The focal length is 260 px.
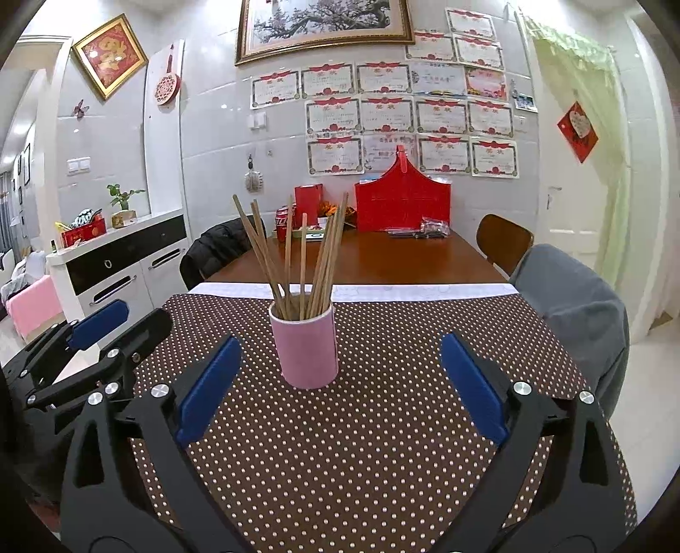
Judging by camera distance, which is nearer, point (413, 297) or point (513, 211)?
point (413, 297)

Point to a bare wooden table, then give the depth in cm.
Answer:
(382, 259), 77.8 cm

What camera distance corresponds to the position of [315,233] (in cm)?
106.2

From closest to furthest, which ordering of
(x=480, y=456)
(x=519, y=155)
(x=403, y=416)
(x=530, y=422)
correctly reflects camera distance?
(x=530, y=422) → (x=480, y=456) → (x=403, y=416) → (x=519, y=155)

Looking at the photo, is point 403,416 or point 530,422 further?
point 403,416

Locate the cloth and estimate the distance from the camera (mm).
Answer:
[382,446], 229 mm

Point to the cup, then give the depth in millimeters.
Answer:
(304, 348), 297 millimeters

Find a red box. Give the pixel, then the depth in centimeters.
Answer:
(403, 204), 106.5 centimeters

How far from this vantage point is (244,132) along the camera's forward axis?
1232mm

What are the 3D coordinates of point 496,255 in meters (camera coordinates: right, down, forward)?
(0.611, -0.024, 0.908)

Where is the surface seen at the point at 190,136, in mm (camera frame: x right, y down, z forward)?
(-919, -761, 1265)

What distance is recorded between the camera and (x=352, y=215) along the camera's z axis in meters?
1.189

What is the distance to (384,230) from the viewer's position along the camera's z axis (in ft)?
3.634

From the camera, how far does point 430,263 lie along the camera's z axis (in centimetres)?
72.1

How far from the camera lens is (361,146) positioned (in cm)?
119.1

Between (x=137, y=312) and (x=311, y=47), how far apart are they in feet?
5.355

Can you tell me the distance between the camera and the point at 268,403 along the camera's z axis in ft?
0.959

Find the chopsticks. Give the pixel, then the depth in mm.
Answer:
(303,266), 362 mm

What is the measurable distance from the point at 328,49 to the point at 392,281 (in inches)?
47.99

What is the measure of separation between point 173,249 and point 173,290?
24.0 cm

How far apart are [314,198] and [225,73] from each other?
965 millimetres

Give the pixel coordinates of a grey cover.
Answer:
[570,314]

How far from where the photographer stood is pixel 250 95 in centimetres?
115.4
